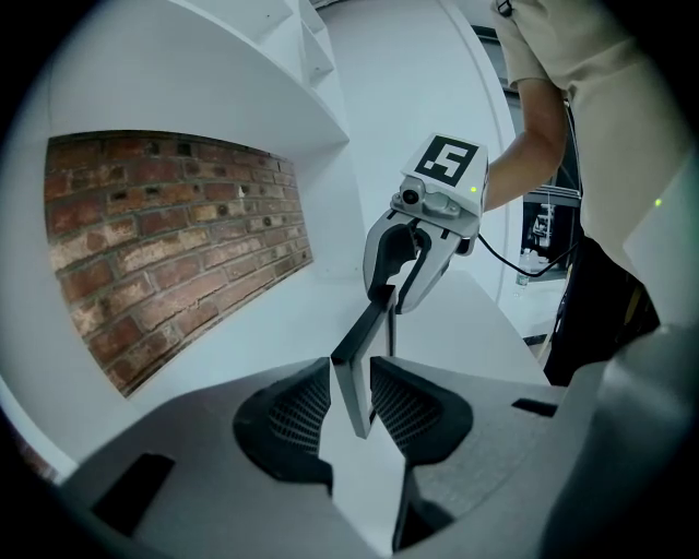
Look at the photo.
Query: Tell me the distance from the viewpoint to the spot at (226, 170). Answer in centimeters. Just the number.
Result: 37.1
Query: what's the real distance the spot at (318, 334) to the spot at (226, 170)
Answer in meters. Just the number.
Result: 0.536
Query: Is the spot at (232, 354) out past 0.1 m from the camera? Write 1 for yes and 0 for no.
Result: 1
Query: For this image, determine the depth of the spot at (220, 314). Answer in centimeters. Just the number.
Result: 36.8
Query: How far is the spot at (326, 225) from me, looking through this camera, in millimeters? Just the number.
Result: 630
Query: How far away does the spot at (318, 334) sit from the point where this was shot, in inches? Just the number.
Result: 13.8
